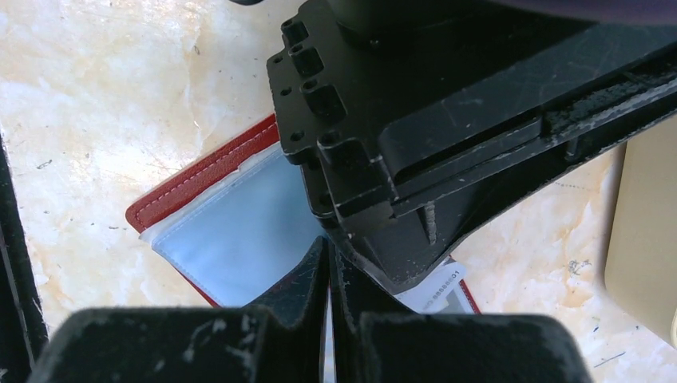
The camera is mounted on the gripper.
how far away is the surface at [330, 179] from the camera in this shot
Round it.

about 6 centimeters

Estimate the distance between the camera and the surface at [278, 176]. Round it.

about 14 centimeters

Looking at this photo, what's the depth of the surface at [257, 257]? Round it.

about 15 centimeters

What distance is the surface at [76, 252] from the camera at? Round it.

about 14 centimeters

